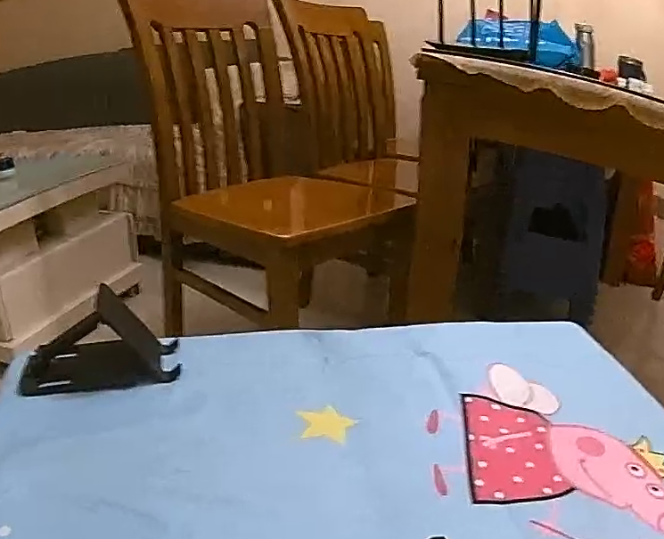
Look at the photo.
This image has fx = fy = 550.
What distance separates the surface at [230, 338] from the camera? I'd say 0.536 m.
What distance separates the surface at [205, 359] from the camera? I'd say 0.497 m.
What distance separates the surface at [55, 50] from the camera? I'd say 2.738 m.
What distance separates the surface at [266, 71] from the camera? I'd say 1.336 m.
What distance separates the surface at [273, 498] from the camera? I'd say 0.337 m.
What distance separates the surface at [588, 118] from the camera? I'd say 0.901 m.
